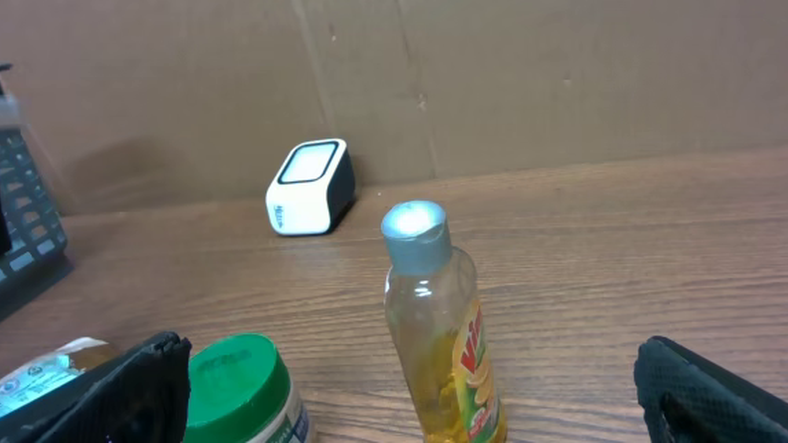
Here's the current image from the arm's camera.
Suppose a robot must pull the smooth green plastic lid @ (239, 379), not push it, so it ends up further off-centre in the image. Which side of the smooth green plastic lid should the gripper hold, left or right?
Left.
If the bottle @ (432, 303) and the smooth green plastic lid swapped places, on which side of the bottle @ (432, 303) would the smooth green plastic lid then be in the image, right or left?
Right.
